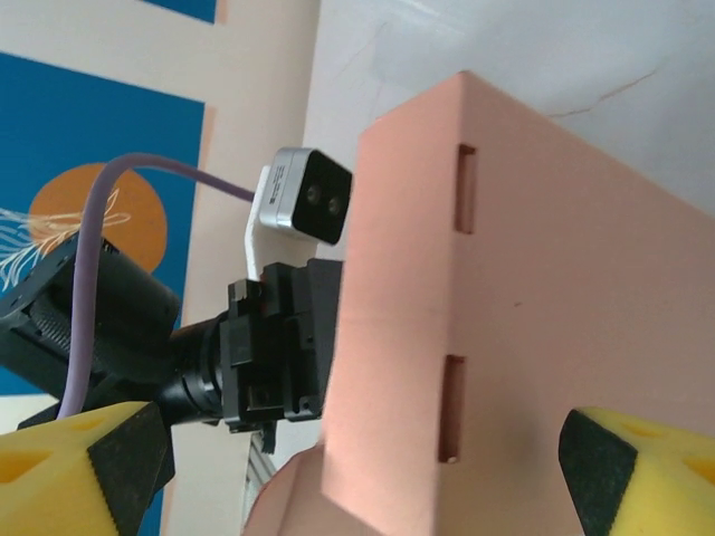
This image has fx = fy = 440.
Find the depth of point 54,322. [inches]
7.4 inches.
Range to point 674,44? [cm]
19.7 centimetres.
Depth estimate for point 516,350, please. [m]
0.102 metres.
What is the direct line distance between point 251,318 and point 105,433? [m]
0.103 metres.
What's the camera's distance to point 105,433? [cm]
7.5 centimetres.
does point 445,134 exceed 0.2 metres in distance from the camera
No.
